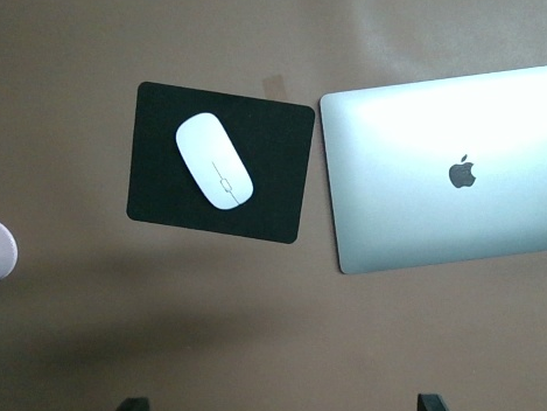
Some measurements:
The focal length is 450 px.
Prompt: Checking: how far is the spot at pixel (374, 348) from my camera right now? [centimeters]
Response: about 54.7 cm

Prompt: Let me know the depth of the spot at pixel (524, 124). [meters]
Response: about 0.496 m

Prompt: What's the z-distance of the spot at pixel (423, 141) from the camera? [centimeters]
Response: about 50.9 cm

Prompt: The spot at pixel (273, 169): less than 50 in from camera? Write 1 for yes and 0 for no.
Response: 1

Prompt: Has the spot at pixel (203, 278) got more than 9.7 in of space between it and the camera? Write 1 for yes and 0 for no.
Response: 1

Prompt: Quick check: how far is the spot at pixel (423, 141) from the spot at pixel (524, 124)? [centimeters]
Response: about 11.6 cm

